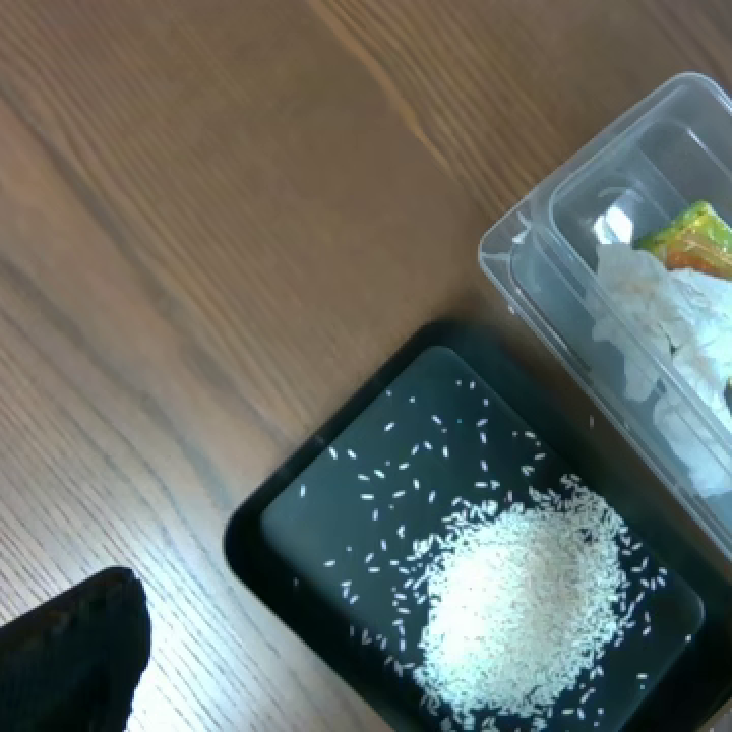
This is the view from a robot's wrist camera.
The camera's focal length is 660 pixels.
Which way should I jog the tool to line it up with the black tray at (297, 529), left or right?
That's left.
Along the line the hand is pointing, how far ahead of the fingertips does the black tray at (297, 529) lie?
Close to 0.237 m.
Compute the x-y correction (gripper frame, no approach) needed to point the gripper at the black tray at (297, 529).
Move the gripper 0.081 m to the left and 0.186 m down.
